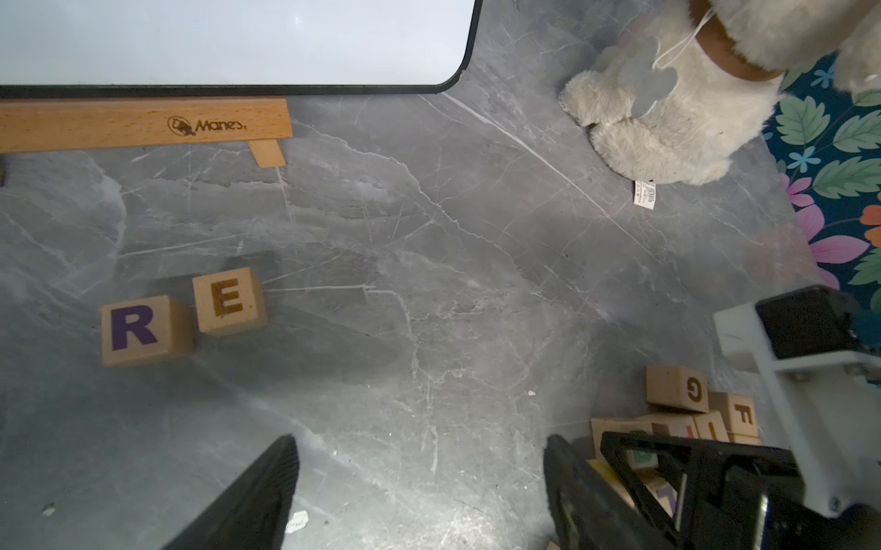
**Find which of the light-wood letter block located at column 145, row 327 and the wooden stand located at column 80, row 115 is closer to the robot's fingertips.
(a) the wooden stand (b) the light-wood letter block**
(b)

**Quick one: is the whiteboard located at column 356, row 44 leftward of the tool tip?
(a) No (b) Yes**
(b)

**how far forward along the gripper's axis is the whiteboard relative to the finger tips
(a) 0.164m (b) 0.301m**
(a)

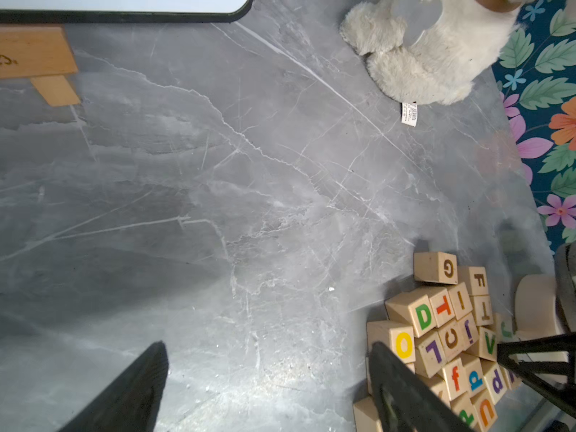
**Find which of the wooden stand located at column 8, row 51 and the light-wood letter block located at column 433, row 264 is closer to the robot's fingertips.
(a) the light-wood letter block (b) the wooden stand**
(b)

